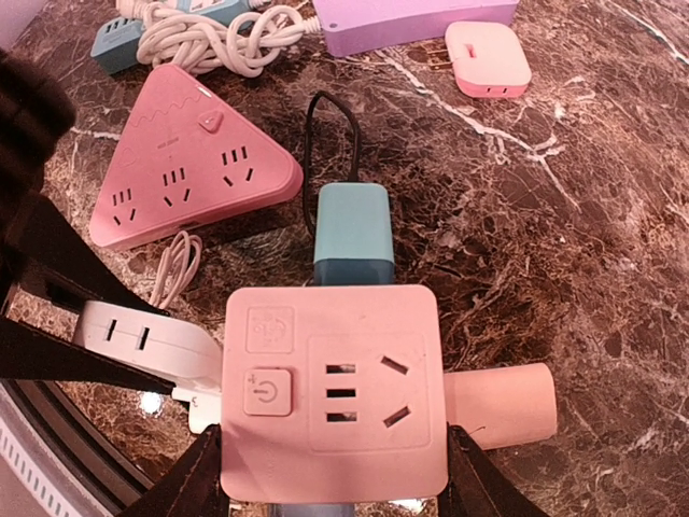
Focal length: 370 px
Question: Depth to the spot at pixel [448, 472], please. Report lengths in m.
Answer: 0.085 meters

Question: Depth to the spot at pixel [306, 51], please. Report lengths in m.
Answer: 0.258 meters

Question: Depth to the spot at pixel [523, 363], please. Report lengths in m.
Answer: 0.196 meters

